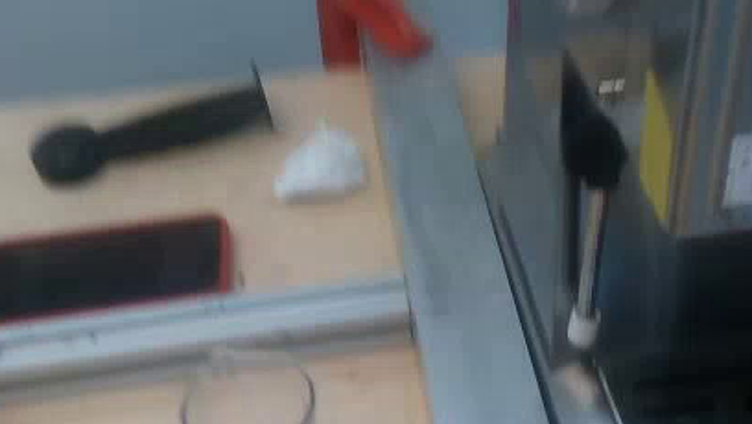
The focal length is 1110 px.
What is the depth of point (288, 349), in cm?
58.7
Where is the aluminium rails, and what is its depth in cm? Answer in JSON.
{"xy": [441, 288], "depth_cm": 56.2}
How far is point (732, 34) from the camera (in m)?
0.280
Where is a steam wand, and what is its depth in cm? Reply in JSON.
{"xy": [588, 242], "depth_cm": 46.2}
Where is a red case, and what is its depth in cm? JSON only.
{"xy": [94, 270], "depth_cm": 63.2}
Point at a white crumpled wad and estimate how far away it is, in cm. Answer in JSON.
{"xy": [316, 164], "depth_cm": 68.9}
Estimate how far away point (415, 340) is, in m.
0.563
